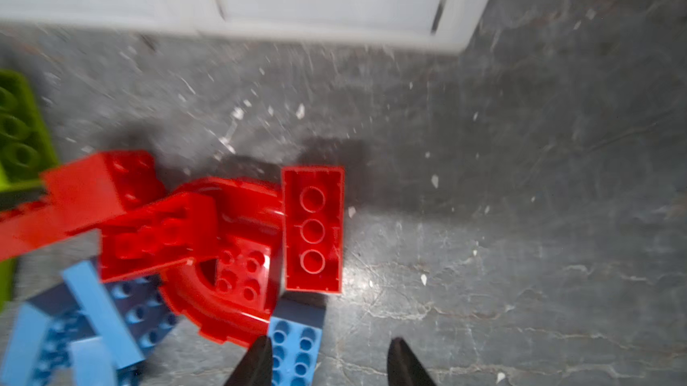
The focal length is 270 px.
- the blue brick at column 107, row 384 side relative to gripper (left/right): left
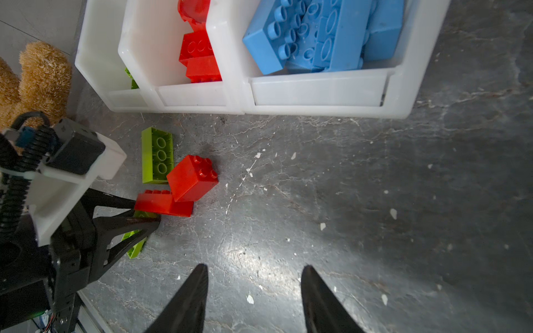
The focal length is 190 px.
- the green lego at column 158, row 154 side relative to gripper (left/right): left
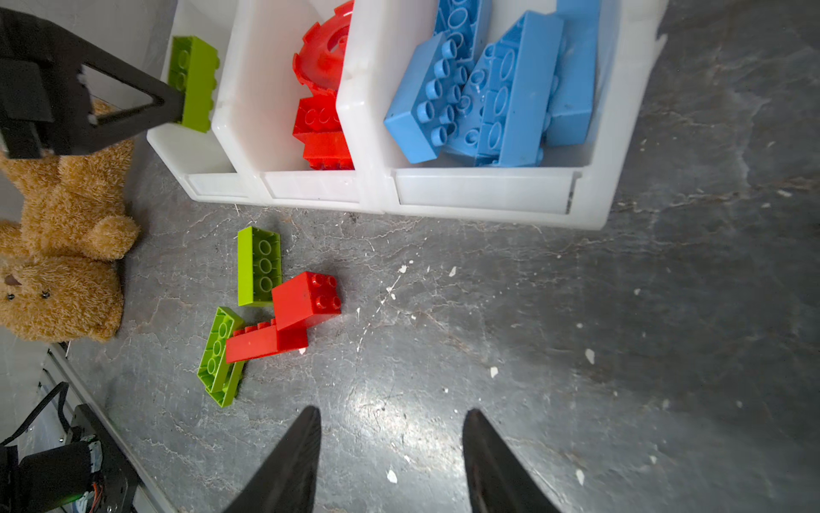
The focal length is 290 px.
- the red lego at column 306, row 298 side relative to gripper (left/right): left
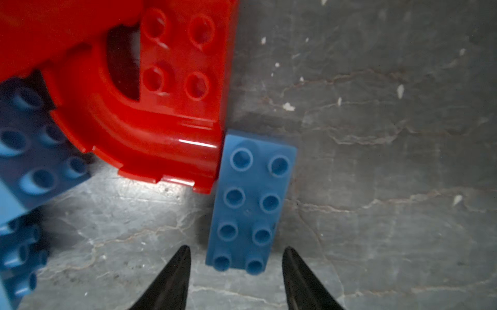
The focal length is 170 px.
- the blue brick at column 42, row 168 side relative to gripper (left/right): left
